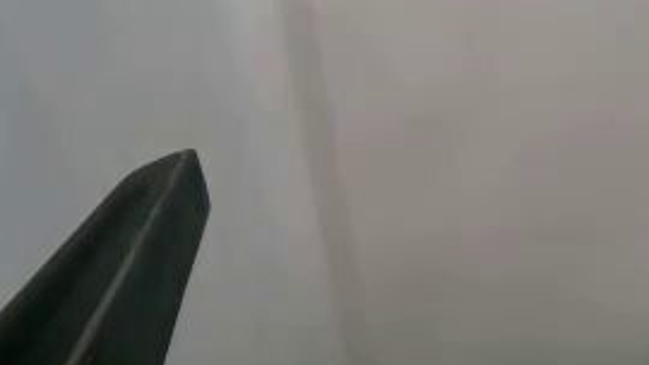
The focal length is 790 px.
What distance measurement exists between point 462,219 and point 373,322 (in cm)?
12.0

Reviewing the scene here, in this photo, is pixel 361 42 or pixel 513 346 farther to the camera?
pixel 513 346

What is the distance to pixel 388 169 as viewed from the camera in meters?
0.47

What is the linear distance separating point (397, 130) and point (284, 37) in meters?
0.08

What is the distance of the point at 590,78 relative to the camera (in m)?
0.42

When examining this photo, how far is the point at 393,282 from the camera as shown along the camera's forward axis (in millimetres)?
539

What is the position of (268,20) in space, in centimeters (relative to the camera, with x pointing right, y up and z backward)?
(-2.7, 8.3, -41.5)

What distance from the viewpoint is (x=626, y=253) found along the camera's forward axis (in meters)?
0.51

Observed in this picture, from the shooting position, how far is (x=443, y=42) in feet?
1.34

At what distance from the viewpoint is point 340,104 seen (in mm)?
439

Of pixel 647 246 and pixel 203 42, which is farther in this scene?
pixel 647 246

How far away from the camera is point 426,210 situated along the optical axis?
49.1 centimetres

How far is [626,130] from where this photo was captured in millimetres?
443

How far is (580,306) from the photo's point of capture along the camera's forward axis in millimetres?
550

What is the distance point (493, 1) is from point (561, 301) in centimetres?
25.1

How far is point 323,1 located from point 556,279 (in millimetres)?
263

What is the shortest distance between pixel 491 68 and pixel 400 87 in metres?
0.05

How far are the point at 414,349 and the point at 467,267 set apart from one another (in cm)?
9.9

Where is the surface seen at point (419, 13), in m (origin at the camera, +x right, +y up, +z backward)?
(0.050, 0.086, -0.399)

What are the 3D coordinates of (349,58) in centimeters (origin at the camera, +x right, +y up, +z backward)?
(1.5, 6.5, -42.0)
